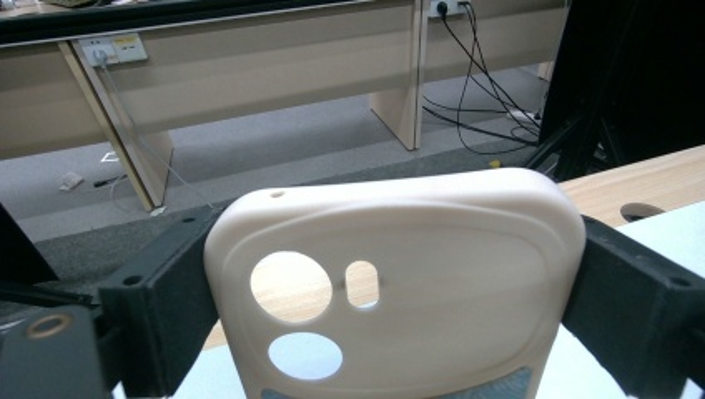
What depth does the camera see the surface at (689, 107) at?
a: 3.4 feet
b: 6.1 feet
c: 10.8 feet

a

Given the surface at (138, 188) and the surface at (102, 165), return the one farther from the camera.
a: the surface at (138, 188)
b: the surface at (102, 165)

b

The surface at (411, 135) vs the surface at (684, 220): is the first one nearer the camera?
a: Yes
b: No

b

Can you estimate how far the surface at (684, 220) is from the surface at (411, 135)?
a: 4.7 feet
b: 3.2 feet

a

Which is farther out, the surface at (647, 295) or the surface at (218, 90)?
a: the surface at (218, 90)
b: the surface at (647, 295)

a

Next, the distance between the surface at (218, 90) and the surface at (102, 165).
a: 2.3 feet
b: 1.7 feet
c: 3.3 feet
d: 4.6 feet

c

